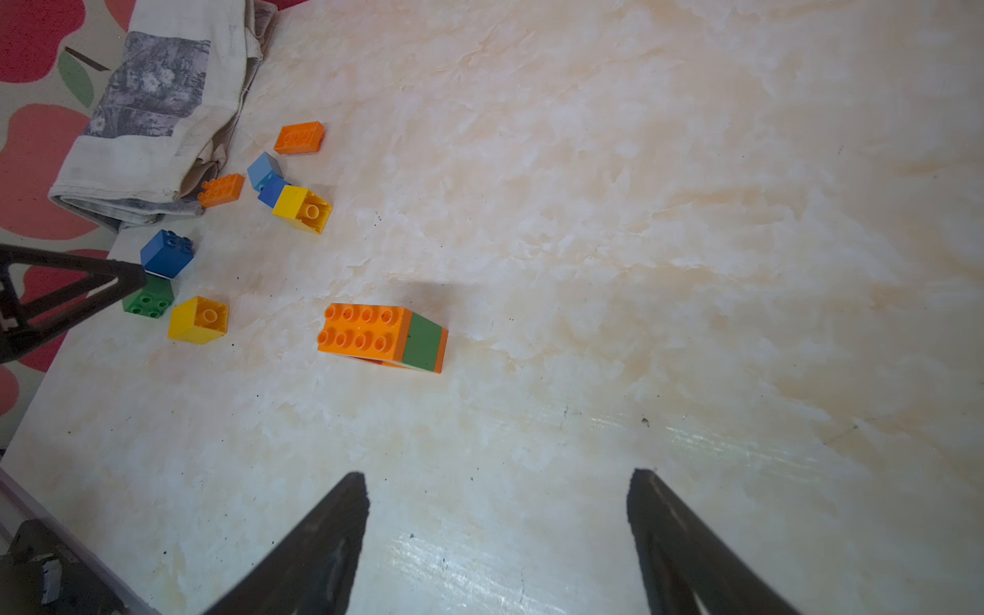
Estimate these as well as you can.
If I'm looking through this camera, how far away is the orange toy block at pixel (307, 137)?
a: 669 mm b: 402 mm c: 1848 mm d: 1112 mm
b
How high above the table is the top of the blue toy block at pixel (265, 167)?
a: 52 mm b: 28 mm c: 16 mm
c
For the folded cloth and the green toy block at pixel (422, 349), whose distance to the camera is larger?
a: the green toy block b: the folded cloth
b
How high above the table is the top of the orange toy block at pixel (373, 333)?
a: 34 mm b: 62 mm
b
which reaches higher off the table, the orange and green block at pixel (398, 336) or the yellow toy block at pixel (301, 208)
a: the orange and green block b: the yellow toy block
a
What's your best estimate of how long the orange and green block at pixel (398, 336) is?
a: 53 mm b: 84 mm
b
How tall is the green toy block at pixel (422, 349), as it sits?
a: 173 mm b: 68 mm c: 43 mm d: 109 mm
c
